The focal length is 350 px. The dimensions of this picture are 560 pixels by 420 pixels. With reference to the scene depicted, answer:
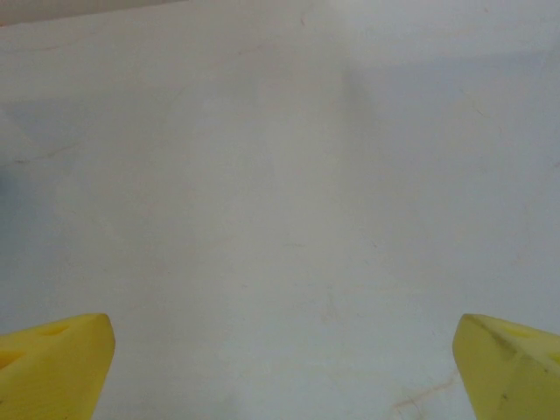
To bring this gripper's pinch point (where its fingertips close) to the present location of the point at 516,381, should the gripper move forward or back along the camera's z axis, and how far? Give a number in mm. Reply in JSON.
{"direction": "back", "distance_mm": 23}

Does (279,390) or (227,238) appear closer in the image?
(279,390)

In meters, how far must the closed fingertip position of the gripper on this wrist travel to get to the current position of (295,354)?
0.056

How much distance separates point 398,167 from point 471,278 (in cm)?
7.1

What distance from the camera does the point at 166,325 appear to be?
6.24 inches

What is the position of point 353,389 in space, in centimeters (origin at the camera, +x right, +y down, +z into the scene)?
(2.9, 7.0, 13.3)

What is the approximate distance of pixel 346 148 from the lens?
207mm

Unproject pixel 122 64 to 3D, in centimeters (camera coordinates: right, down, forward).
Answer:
(-14.0, -13.2, 30.8)

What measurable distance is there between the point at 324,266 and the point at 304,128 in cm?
9.9

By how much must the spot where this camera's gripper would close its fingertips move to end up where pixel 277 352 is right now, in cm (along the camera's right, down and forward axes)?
(-0.2, 2.6, 5.0)

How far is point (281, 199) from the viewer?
0.625 feet

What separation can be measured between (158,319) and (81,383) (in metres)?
0.080

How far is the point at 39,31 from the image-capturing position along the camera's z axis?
1.248 ft

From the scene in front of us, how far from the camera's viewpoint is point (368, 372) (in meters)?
0.136

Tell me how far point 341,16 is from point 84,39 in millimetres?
261

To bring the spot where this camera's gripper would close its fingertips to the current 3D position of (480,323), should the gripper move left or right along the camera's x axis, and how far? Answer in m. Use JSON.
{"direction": "right", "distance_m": 0.048}

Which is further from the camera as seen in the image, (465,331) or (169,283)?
(169,283)

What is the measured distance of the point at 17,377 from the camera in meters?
0.063

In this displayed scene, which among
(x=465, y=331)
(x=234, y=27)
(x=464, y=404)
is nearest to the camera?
(x=465, y=331)

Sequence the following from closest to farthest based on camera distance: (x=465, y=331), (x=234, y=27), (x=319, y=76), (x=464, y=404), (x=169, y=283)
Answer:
(x=465, y=331) < (x=464, y=404) < (x=169, y=283) < (x=319, y=76) < (x=234, y=27)

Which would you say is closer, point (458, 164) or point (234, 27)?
point (458, 164)

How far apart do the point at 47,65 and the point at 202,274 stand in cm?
29.9

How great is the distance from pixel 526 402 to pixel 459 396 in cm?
6.9

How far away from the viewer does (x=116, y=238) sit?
0.632ft

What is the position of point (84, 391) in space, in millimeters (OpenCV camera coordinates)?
(-47, 44, 82)

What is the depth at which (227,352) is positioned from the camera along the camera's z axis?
147 mm

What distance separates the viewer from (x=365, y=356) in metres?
0.139
